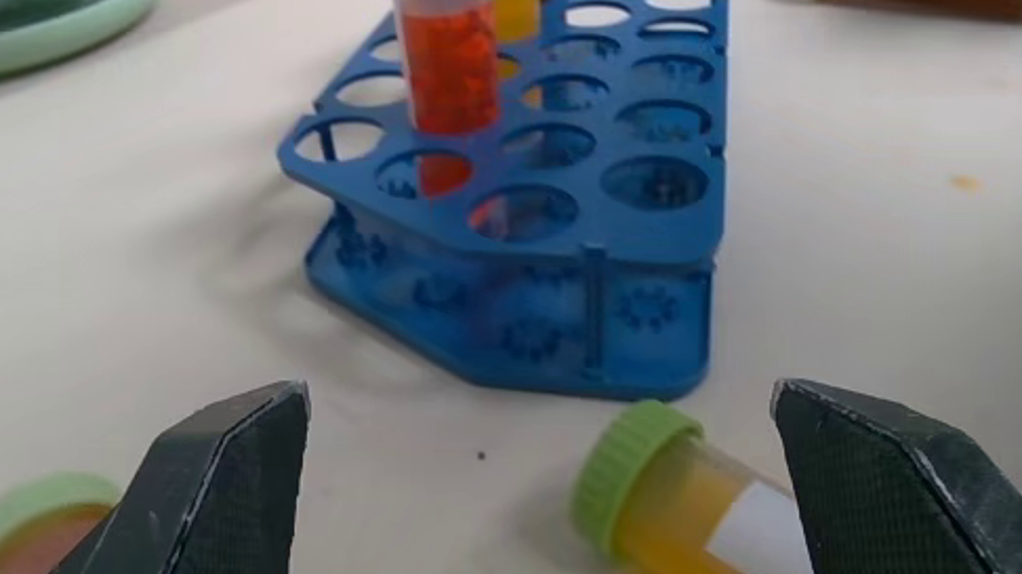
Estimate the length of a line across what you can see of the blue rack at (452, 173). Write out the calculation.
Physical size: about 11.8 cm
Endpoints: (287, 173), (724, 173)
Size in pixels = 724 - 287 = 437 px
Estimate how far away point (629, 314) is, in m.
0.225
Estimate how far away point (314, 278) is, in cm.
25.9
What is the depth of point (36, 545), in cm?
16.9
